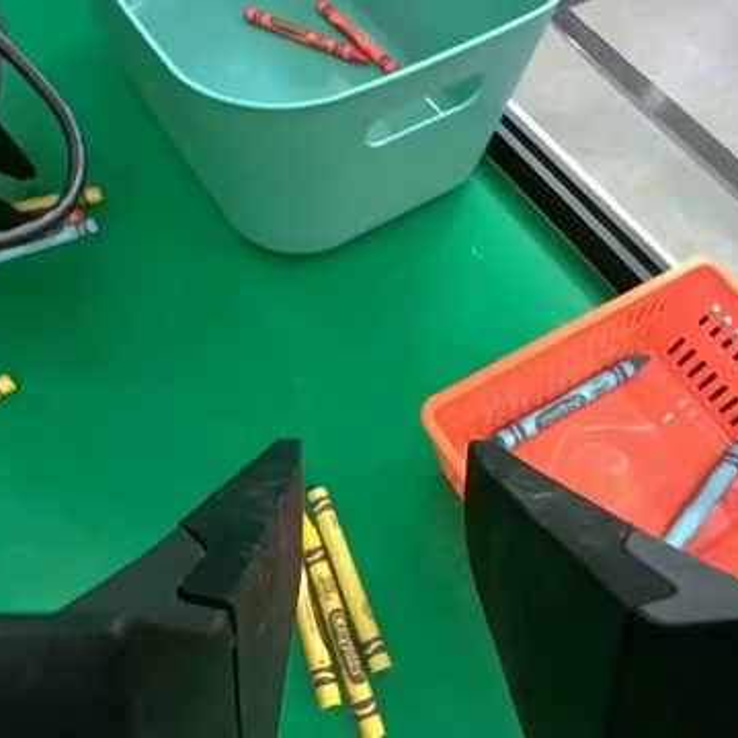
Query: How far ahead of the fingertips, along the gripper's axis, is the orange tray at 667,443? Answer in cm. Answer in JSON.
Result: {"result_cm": 17.5}
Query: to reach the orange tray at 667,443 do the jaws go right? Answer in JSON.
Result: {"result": true}
